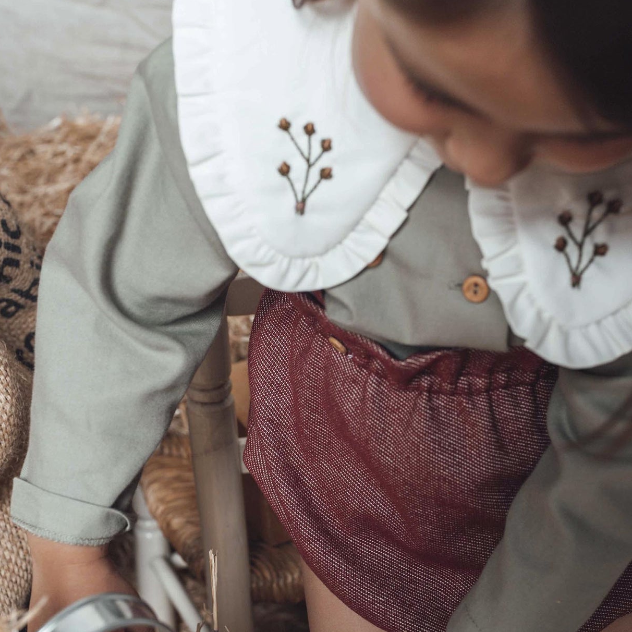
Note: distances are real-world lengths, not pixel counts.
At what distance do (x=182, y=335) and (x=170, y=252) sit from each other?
0.07m

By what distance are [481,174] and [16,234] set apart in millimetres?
456

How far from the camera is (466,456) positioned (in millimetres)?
541

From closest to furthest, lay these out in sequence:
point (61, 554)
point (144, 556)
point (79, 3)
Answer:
point (61, 554), point (144, 556), point (79, 3)

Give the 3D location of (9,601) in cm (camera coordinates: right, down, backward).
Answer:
(-22, 20, -61)

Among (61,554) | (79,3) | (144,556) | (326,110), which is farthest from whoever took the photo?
(79,3)

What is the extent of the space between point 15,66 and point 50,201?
0.36 m

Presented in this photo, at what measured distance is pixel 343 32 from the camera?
1.41 ft

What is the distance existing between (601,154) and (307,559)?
0.38m

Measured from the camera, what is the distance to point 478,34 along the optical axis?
312mm

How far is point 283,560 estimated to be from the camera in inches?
30.7

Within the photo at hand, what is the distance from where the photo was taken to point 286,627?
1004mm

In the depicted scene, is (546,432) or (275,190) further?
(546,432)

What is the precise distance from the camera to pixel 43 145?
1.26 metres

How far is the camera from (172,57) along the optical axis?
1.55 feet

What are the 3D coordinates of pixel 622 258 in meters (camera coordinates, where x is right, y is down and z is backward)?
(0.16, -0.03, -0.46)

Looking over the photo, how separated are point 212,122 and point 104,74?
1.02m

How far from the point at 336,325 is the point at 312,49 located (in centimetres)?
17

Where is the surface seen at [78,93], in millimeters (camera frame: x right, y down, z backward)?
(-388, -364, -1401)

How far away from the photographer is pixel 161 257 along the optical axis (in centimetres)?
51

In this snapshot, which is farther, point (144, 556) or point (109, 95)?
point (109, 95)

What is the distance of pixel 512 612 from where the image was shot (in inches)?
20.5

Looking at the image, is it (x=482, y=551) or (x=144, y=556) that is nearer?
(x=482, y=551)
